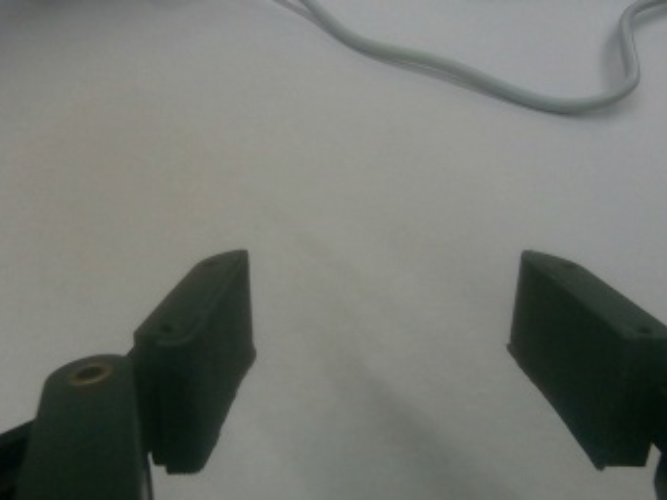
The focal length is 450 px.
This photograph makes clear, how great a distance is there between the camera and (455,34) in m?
0.28

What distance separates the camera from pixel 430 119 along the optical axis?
0.23 meters

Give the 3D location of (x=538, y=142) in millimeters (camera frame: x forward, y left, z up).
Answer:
(224, -103, 54)

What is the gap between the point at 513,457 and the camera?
141 millimetres

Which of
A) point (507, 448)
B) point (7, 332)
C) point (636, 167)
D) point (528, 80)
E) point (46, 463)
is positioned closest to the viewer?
point (46, 463)

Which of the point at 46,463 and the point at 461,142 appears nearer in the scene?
the point at 46,463

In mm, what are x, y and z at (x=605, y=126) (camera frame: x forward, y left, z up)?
(231, -142, 65)

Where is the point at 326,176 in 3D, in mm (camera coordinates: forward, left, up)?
(213, 3, 35)

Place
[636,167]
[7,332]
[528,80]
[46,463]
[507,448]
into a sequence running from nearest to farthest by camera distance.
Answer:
[46,463] → [507,448] → [7,332] → [636,167] → [528,80]

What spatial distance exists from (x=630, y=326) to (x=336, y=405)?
0.10 meters

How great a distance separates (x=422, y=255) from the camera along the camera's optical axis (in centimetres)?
18.6

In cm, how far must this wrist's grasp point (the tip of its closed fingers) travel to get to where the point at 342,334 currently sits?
6.0

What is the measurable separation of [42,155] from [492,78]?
238 mm

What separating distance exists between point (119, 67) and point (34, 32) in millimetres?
76

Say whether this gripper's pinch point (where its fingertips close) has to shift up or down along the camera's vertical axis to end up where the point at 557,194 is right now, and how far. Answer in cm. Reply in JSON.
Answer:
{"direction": "up", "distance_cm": 3.2}

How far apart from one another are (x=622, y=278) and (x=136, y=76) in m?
0.27

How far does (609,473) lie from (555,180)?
12.7 centimetres

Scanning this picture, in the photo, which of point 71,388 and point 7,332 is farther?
point 7,332

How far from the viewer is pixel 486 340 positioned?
0.16 metres

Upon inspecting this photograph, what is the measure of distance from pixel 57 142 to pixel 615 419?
25.5 cm

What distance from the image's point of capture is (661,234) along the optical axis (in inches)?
7.50

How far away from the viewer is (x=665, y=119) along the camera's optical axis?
233 millimetres

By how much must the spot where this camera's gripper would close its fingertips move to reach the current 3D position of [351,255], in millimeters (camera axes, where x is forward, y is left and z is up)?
(74, 4, 4)

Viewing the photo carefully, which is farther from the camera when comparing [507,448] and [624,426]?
[507,448]

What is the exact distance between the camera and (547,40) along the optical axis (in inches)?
10.85

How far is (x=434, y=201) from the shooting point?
203 millimetres

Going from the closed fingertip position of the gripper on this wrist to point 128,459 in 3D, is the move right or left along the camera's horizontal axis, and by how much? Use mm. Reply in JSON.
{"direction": "left", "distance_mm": 34}
